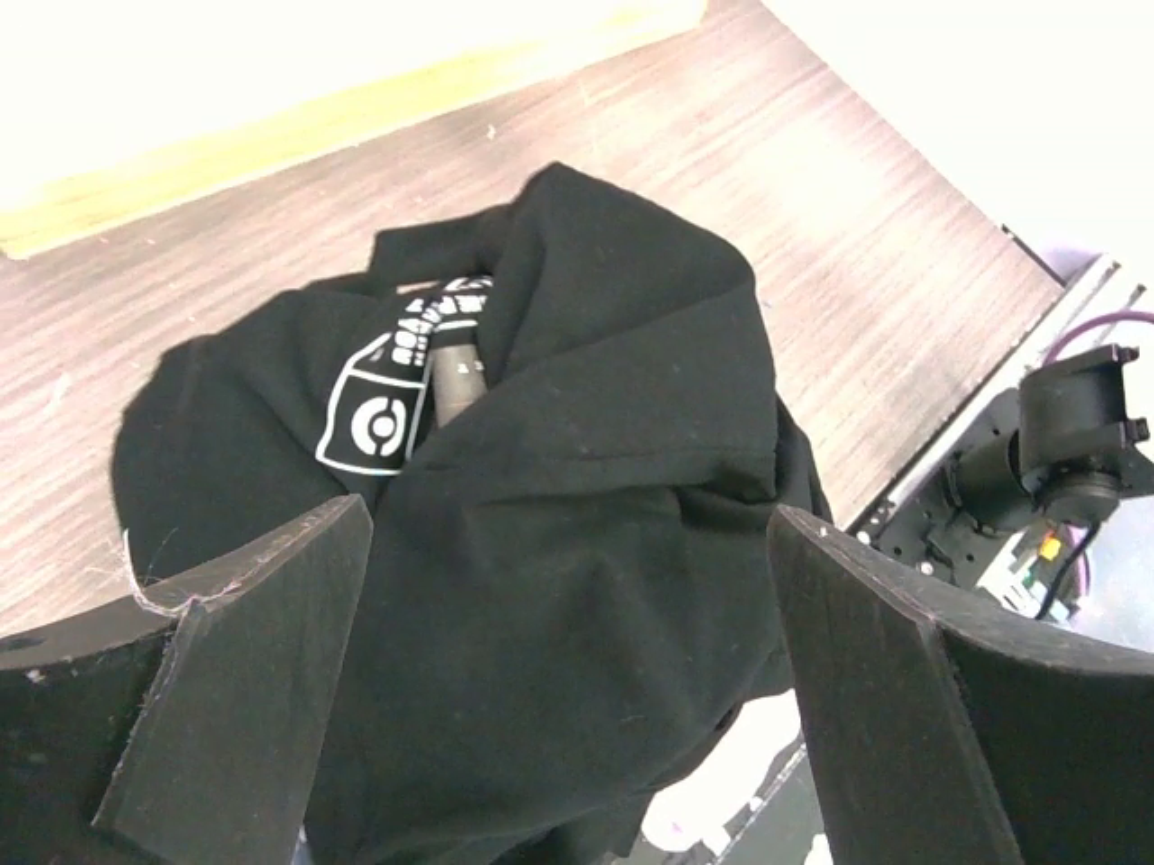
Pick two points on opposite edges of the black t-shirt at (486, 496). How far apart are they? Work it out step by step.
True span: about 21.6 cm
Edges: (362, 272), (652, 794)
Span in pixels = sqrt((652 - 362)^2 + (794 - 272)^2) = 597 px
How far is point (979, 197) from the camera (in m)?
0.689
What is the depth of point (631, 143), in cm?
56.9
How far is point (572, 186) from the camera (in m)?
0.255
